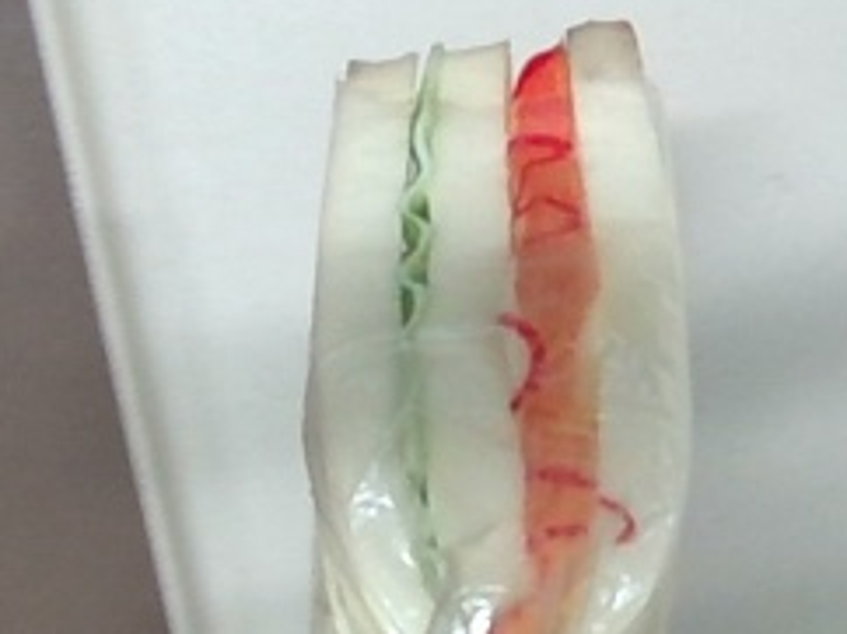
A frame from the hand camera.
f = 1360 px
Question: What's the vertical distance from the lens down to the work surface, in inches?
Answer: 12.9 in.

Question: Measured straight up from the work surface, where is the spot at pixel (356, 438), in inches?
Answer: 6.6 in.

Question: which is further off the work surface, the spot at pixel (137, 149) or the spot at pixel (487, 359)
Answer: The spot at pixel (487, 359).

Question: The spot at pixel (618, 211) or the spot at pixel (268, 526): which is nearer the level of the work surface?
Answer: The spot at pixel (268, 526).

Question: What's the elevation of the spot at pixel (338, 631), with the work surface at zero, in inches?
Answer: 7.0 in.

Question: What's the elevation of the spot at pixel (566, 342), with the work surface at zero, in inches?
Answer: 6.4 in.

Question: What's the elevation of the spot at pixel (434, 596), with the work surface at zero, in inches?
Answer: 7.2 in.

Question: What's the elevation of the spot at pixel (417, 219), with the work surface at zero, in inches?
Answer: 5.7 in.

